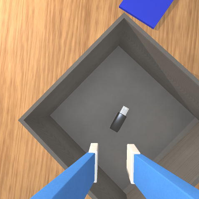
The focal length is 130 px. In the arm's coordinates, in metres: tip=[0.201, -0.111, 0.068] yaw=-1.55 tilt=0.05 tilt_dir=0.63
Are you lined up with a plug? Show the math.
Plug: pixel (119, 119)
Where the gripper would land: (109, 130)
Offset right in the picture ≈ 0.017 m
Offset up in the picture ≈ 0.023 m
Picture right, in the arm's axes = (cos(yaw), sin(yaw)) = (cos(-1.55), sin(-1.55)) = (0.021, -1.000)
Picture up, in the arm's axes = (-sin(yaw), cos(yaw)) = (1.000, 0.021)
Move = offset right · picture right + offset up · picture up = 0.017 · (0.021, -1.000) + 0.023 · (1.000, 0.021) = (0.023, -0.017) m
Target = tip + move = (0.201, -0.111) + (0.023, -0.017) = (0.224, -0.128) m
Length of the move = √(0.023² + (-0.017)²) = 0.029 m
Lined up (within 0.02 m)? 0.029 ≥ 0.02, so no
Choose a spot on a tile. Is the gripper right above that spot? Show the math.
Tile: pixel (146, 10)
Where the gripper would land: (109, 130)
Offset right in the picture ≈ 0.070 m
Offset up in the picture ≈ 0.239 m
Picture right, in the arm's axes = (cos(yaw), sin(yaw)) = (cos(-1.55), sin(-1.55)) = (0.021, -1.000)
Picture up, in the arm's axes = (-sin(yaw), cos(yaw)) = (1.000, 0.021)
Move = offset right · picture right + offset up · picture up = 0.070 · (0.021, -1.000) + 0.239 · (1.000, 0.021) = (0.240, -0.065) m
Target = tip + move = (0.201, -0.111) + (0.240, -0.065) = (0.441, -0.176) m
Length of the move = √(0.240² + (-0.065)²) = 0.249 m
Lined up (within 0.02 m)? 0.249 ≥ 0.02, so no
